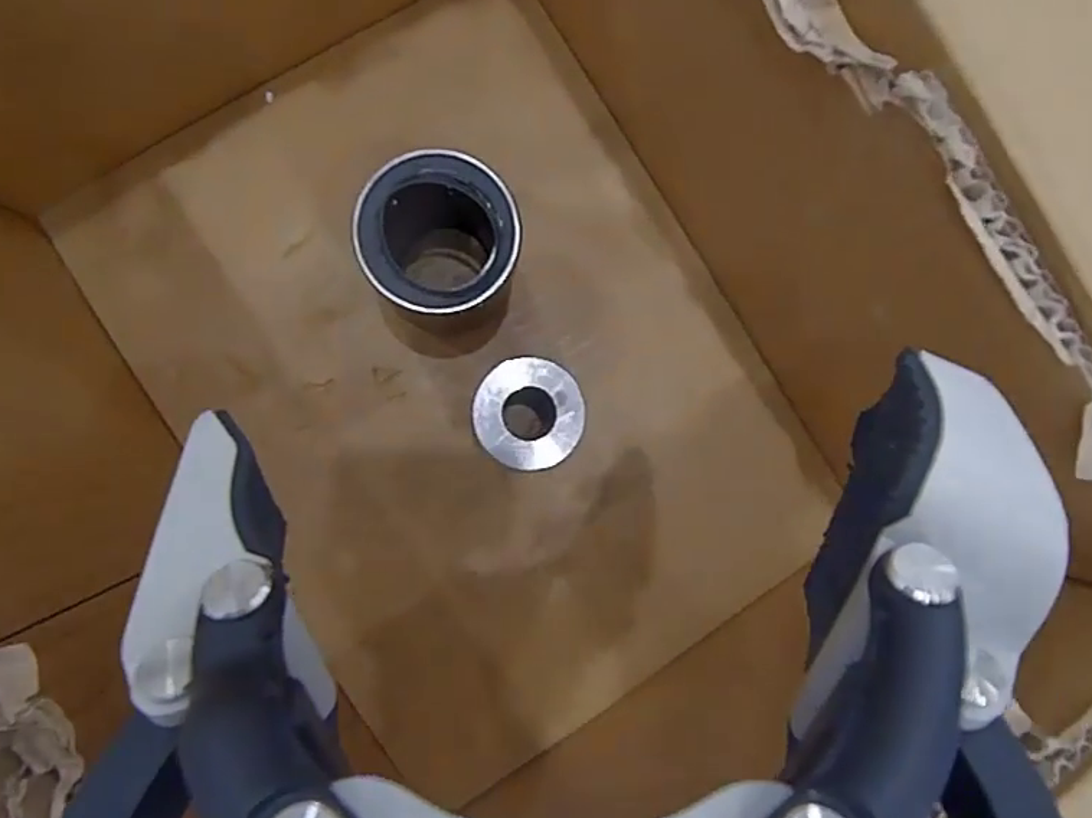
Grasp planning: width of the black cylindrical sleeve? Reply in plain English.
From the image, the width of the black cylindrical sleeve is estimated at 5.0 centimetres.
